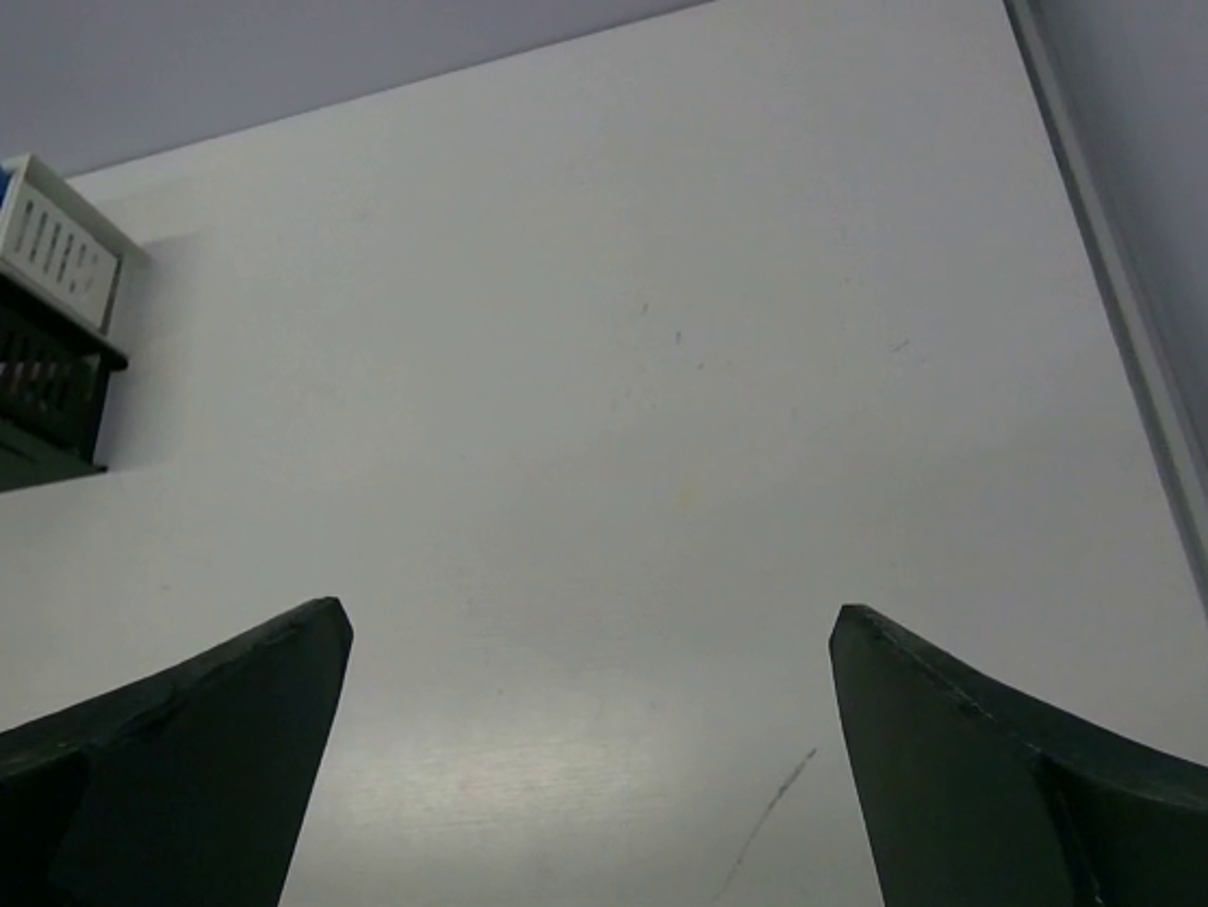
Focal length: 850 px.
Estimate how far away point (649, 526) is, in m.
0.547
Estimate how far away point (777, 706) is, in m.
0.486
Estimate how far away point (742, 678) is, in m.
0.497
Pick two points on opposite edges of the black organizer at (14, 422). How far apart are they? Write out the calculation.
True span ~ 16.2 cm
Edges: (16, 285), (16, 487)
Span in pixels = 487 - 285 = 202 px
